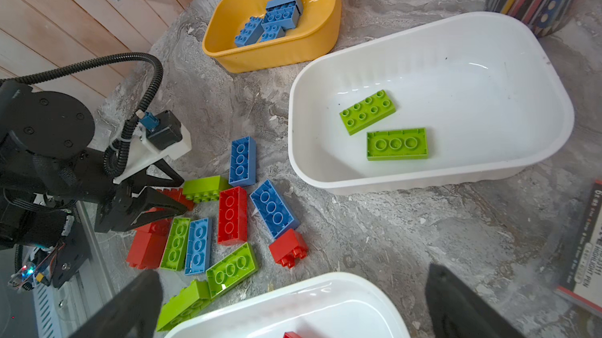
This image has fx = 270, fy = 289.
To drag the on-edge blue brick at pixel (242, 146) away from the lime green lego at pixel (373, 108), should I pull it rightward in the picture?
no
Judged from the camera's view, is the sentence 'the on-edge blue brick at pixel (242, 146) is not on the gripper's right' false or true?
true
